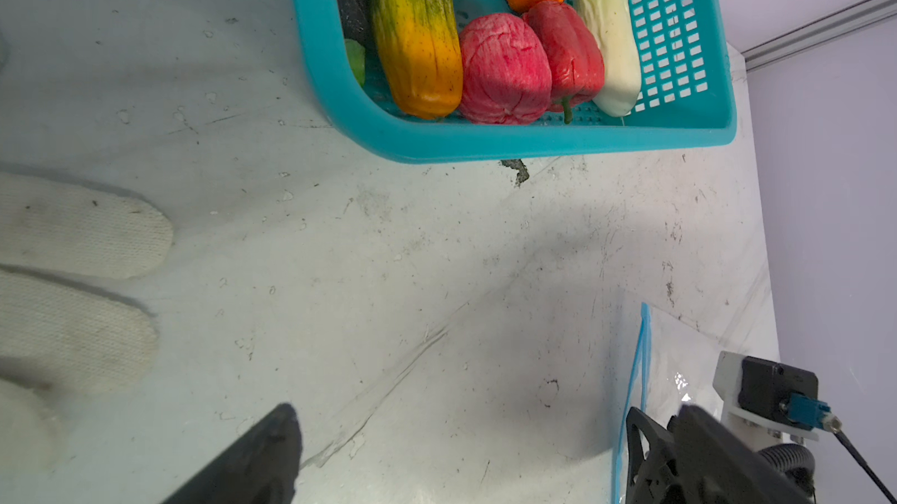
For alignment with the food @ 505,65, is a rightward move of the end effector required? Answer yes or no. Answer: yes
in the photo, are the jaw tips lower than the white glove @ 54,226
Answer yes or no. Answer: yes
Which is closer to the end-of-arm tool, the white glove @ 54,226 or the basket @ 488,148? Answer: the basket
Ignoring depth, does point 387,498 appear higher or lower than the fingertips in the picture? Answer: lower
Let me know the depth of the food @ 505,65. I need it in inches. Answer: 8.7 in
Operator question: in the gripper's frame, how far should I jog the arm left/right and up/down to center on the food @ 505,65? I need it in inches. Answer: 0.4 in right, 2.4 in up
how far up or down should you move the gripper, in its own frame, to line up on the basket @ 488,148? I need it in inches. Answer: 1.6 in up
